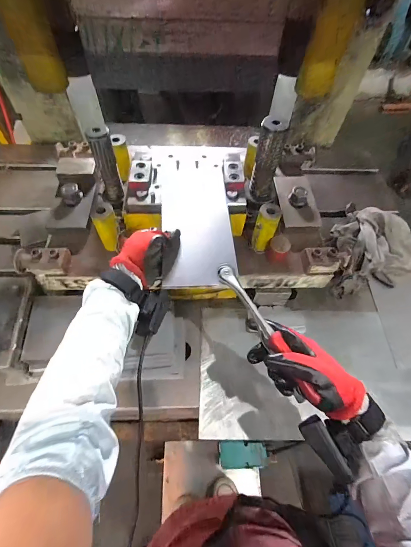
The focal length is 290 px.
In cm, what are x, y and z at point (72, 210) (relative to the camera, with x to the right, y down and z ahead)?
(-28.7, -13.6, 61.3)

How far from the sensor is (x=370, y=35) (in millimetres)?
706

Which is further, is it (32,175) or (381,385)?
(32,175)

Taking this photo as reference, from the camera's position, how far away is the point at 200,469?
3.998 ft

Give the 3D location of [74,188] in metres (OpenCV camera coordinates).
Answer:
(-0.275, -0.178, 0.599)

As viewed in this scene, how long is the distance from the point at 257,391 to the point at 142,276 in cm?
33.6

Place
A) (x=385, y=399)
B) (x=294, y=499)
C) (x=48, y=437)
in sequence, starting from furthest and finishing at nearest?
(x=294, y=499), (x=385, y=399), (x=48, y=437)

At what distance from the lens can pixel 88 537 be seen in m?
0.22

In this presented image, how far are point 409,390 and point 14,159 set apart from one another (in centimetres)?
123.4

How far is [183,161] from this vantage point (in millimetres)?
593

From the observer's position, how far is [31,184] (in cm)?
86.5

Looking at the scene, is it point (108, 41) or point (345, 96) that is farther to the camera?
point (345, 96)

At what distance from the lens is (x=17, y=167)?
35.34 inches

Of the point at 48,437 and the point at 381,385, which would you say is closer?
the point at 48,437

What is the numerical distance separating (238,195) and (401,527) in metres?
0.50

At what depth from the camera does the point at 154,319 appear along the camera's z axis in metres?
0.40

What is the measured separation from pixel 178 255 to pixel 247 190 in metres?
0.24

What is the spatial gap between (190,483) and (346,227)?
1171 millimetres

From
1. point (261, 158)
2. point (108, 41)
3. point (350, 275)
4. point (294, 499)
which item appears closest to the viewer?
point (108, 41)

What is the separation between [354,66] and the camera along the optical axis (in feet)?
2.52

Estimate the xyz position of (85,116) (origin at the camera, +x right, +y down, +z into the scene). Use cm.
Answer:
(-40.7, -53.2, 96.8)

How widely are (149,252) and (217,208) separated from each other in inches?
6.75

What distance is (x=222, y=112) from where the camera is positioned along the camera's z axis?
78.34 inches
